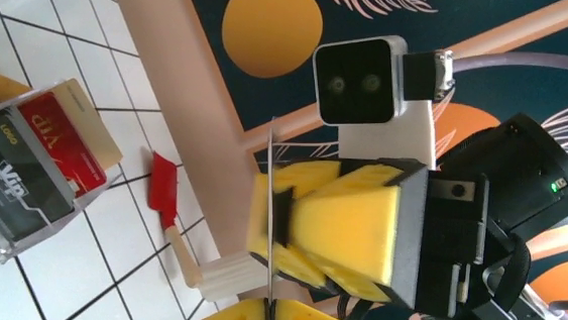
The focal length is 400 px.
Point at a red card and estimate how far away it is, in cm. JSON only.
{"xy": [42, 112], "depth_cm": 32.0}
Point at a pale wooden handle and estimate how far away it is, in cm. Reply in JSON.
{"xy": [191, 271], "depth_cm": 51.7}
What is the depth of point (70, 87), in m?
0.351
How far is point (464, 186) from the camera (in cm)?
18.3
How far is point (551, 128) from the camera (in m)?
0.624
